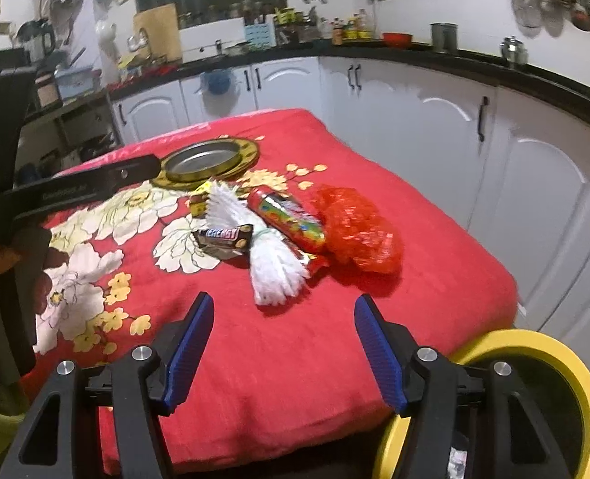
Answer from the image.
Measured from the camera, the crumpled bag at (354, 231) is 0.209 meters away.
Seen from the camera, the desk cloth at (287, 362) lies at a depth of 0.182 meters.
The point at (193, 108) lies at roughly 1.371 meters from the camera.
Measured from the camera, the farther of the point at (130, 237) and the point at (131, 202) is the point at (131, 202).
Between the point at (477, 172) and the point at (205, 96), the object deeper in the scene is the point at (205, 96).
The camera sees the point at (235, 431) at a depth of 0.148 meters.
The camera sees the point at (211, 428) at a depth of 0.147 meters.
